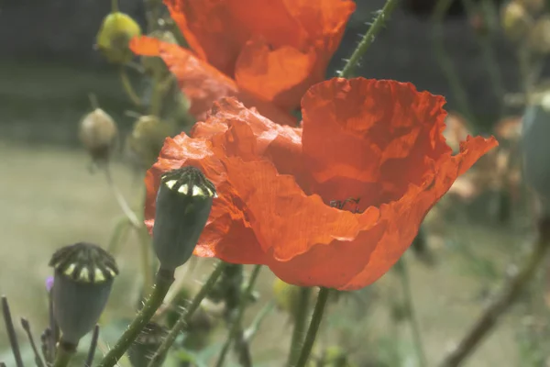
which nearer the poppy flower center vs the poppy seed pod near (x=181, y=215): the poppy seed pod
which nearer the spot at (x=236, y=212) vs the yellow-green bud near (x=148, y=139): the spot at (x=236, y=212)
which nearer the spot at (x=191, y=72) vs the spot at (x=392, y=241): the spot at (x=392, y=241)
